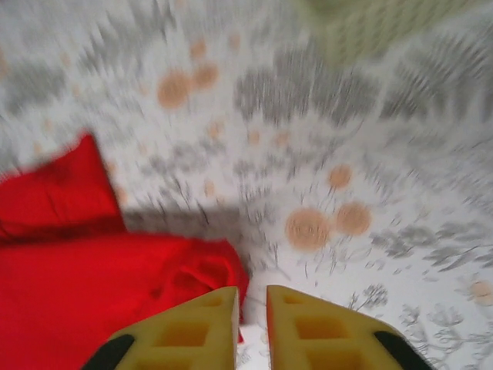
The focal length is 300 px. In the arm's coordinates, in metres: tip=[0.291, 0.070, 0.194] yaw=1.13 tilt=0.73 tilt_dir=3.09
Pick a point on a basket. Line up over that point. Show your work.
Basket: pixel (351, 30)
Going straight down, the gripper lands at: (318, 269)
Offset right in the image ≈ 0.045 m
Offset up in the image ≈ 0.181 m
Image right, in the arm's axes = (cos(yaw), sin(yaw)) = (cos(1.13), sin(1.13)) = (0.427, 0.904)
Image up, in the arm's axes = (-sin(yaw), cos(yaw)) = (-0.904, 0.427)
Move = offset right * image right + offset up * image up = 0.045 * (0.427, 0.904) + 0.181 * (-0.904, 0.427) = (-0.144, 0.118) m
Target = tip + move = (0.291, 0.070) + (-0.144, 0.118) = (0.147, 0.188) m
Distance to move = sqrt((-0.144)^2 + 0.118^2) = 0.186 m
Lined up before the move (within 0.02 m)? 0.186 >= 0.02, so no
